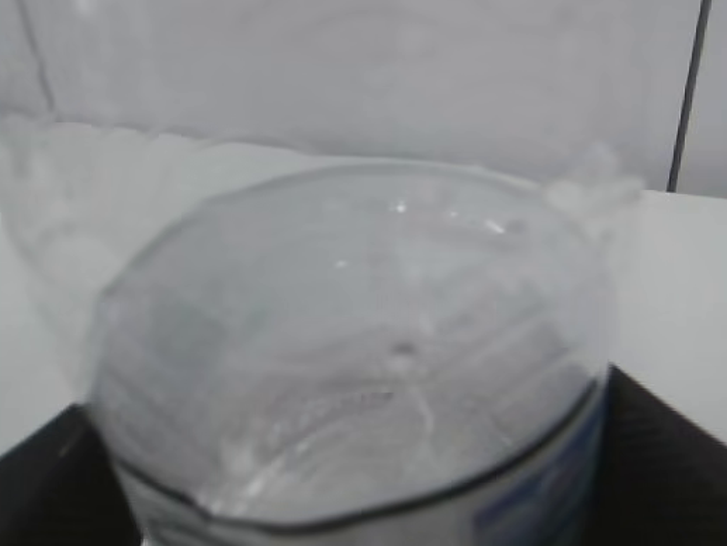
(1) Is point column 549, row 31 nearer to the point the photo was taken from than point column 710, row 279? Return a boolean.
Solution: False
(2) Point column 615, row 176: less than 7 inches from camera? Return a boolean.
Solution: False
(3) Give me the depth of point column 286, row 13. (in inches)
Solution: Approx. 14.5 inches.
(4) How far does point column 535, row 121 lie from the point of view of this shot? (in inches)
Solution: Approx. 13.8 inches.
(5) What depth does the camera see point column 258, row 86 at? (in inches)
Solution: Approx. 15.5 inches.
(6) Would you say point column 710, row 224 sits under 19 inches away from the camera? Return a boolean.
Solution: True
